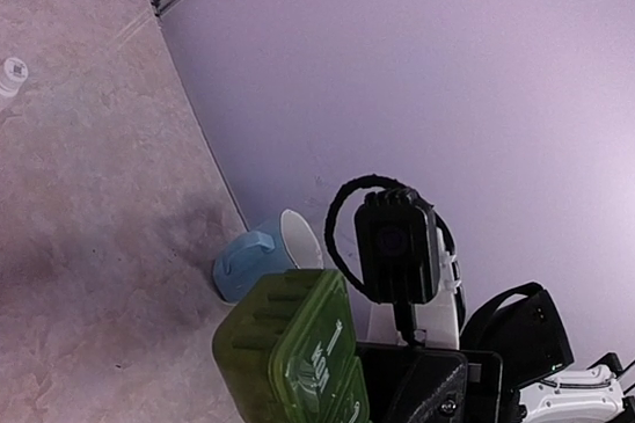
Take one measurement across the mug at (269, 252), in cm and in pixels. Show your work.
Actual size ≈ 12.4 cm
Edges: (214, 274), (314, 235)
Apparent size = √((314 - 214)² + (274 - 235)²) = 107 px
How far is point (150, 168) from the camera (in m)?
0.41
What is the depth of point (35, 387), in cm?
21.1
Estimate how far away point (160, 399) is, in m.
0.32
